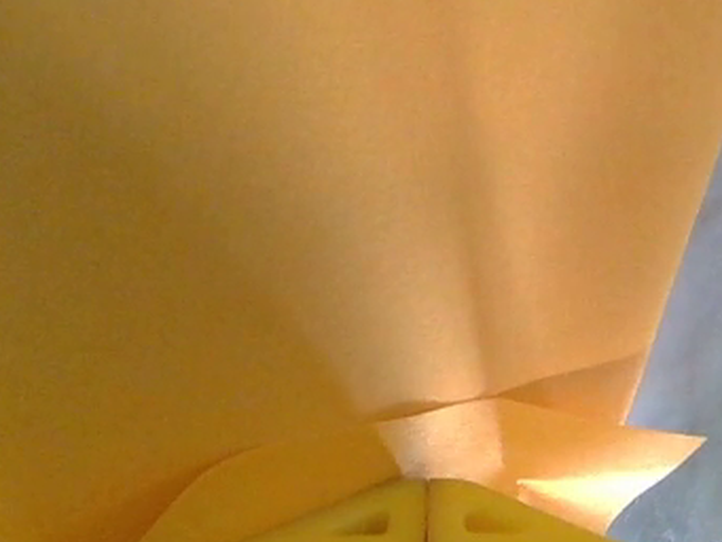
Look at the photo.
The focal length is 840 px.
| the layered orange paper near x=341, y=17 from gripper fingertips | 5.8 cm |
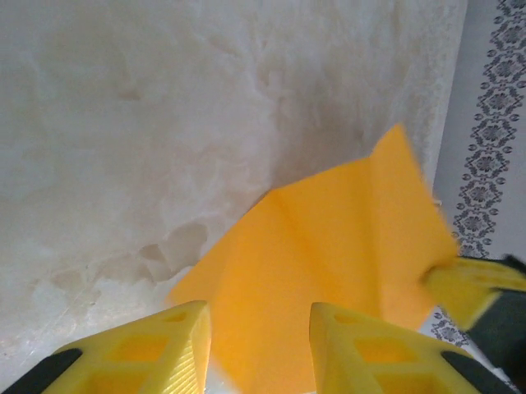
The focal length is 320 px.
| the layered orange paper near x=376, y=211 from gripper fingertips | 13.4 cm |
